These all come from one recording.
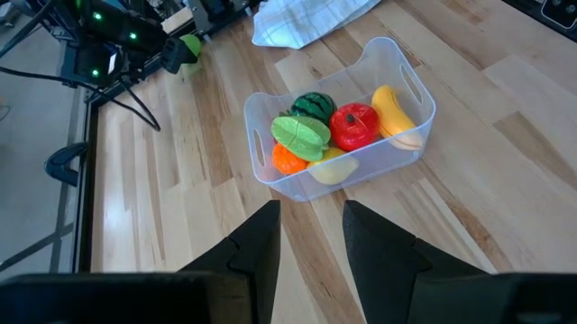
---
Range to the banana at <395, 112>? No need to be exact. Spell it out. three hundred twenty-eight millimetres
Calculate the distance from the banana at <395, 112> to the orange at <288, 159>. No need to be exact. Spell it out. one hundred thirty-three millimetres
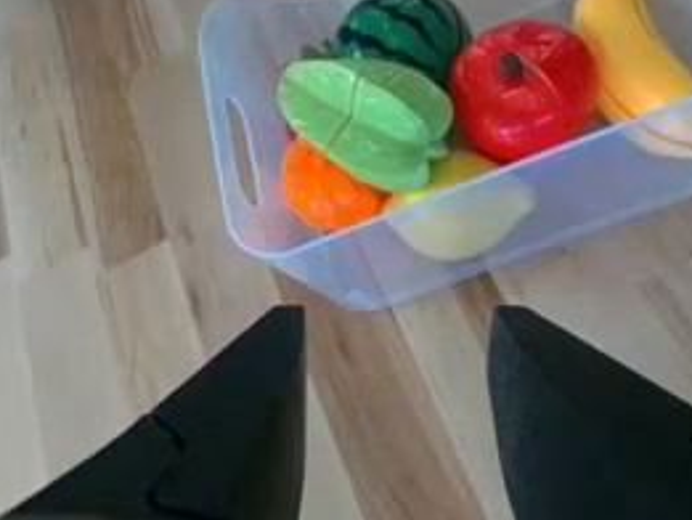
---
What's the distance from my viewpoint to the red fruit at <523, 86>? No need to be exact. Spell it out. three hundred twenty millimetres
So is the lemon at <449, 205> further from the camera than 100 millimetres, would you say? yes
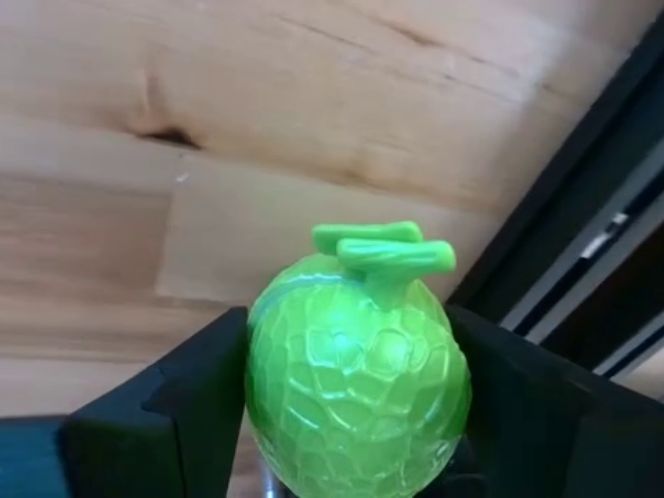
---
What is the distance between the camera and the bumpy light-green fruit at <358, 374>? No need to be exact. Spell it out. eighty millimetres
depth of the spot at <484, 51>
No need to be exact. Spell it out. ninety-five millimetres
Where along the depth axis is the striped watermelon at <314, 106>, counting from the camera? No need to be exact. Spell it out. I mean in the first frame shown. three hundred forty-seven millimetres
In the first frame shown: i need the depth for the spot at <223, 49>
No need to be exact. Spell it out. five hundred eighty-two millimetres
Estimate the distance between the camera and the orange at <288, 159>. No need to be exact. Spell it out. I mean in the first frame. three hundred forty-four millimetres
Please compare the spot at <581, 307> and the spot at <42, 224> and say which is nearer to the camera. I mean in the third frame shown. the spot at <42, 224>
